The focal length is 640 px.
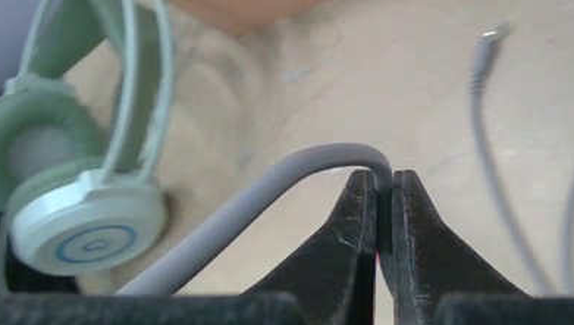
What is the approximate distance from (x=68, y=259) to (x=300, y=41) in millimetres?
224

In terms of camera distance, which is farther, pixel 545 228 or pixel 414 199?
pixel 545 228

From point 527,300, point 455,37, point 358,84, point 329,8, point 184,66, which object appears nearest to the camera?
point 527,300

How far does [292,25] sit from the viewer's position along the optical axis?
0.48m

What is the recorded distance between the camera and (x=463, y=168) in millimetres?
360

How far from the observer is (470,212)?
1.149 ft

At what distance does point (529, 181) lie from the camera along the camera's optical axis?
0.33 metres

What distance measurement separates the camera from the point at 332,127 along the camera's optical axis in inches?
16.98

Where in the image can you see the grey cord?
(242, 209)

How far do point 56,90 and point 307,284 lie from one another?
1.664 ft

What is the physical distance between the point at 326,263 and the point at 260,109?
0.39 meters

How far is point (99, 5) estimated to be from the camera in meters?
0.45

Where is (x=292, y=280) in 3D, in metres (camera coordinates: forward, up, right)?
(0.086, -0.015, 0.001)

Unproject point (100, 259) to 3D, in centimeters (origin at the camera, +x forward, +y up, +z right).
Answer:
(49.8, -6.9, -13.3)

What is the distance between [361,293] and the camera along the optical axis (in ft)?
0.27

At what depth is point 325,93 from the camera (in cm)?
44.4

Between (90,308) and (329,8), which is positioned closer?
(90,308)

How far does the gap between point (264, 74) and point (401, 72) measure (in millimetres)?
121
